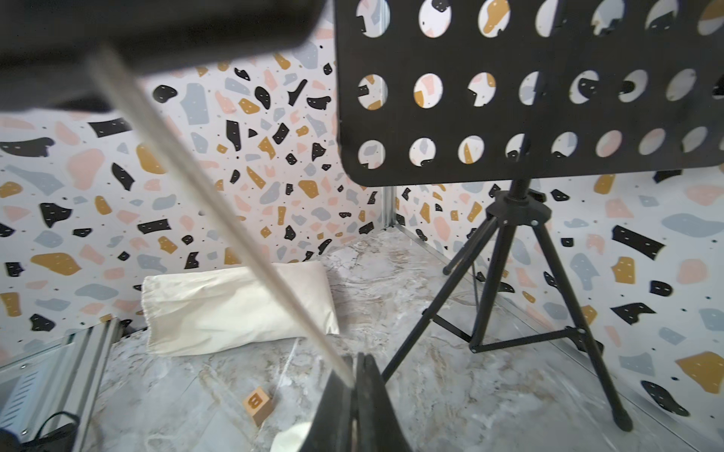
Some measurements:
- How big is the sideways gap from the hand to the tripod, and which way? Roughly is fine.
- Right 18 cm.
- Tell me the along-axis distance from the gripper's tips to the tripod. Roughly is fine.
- 20 cm.
